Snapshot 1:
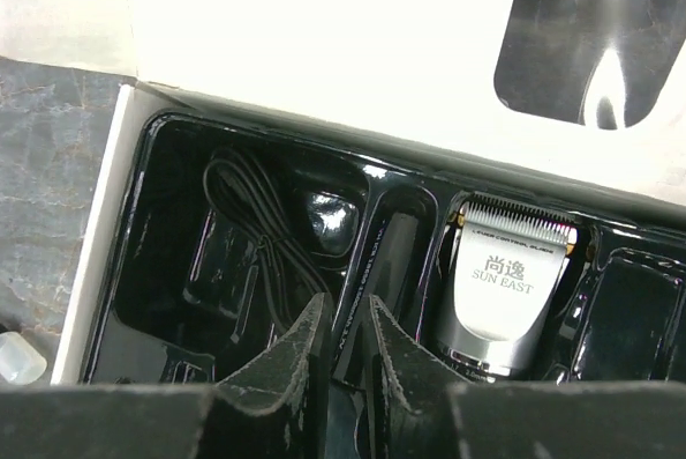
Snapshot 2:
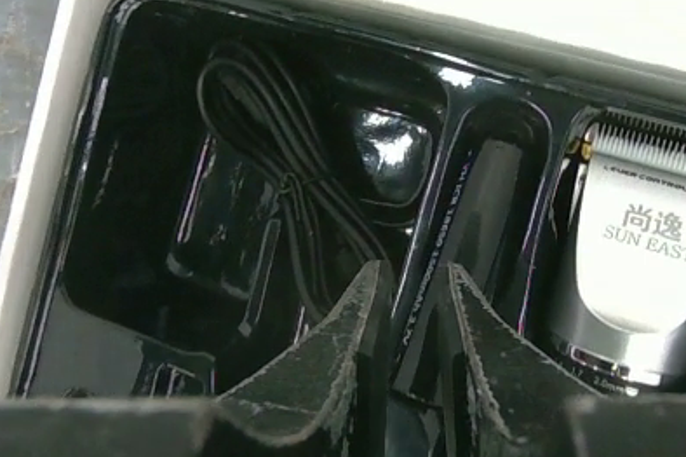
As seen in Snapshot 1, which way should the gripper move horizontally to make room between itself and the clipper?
left
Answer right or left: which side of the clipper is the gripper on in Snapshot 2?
left
